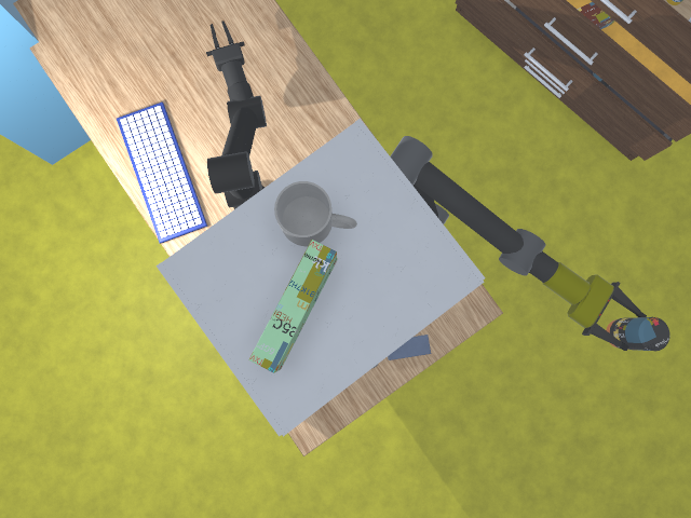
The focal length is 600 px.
Question: Compute the depth of the box located at (294, 307) in camera coordinates. Tell me briefly.
Answer: I'd say 0.79 metres.

Question: From the camera's point of view, is the mug located at (308, 214) or the spot at pixel (513, 174) farther away? Tell me briefly.
Answer: The spot at pixel (513, 174).

Question: What's the depth of the spot at pixel (236, 349) in this frame? Tell me briefly.
Answer: 0.88 metres, roughly.

